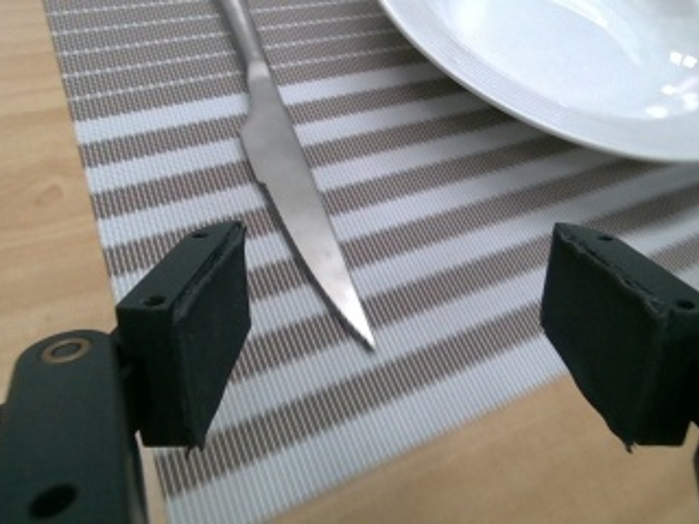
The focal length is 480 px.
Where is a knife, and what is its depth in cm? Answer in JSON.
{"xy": [271, 147], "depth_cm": 18.1}
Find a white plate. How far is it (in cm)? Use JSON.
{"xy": [654, 79], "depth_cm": 23.3}
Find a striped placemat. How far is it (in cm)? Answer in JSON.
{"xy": [453, 184], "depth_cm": 19.1}
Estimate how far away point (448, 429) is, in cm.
14.4
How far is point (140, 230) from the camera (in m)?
0.16
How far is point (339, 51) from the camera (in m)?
0.22
